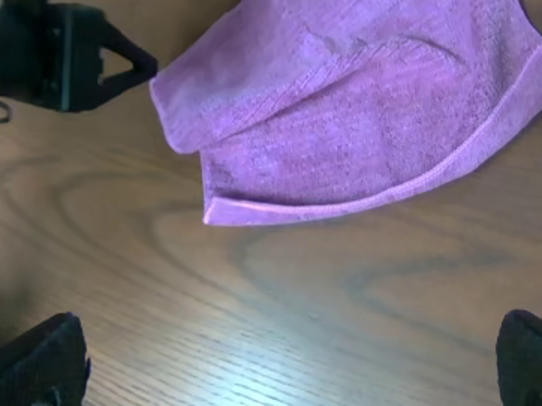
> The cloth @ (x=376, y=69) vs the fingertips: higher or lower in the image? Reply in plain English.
The cloth @ (x=376, y=69) is higher in the image.
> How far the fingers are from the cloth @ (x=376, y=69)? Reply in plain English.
Roughly 12.6 inches.
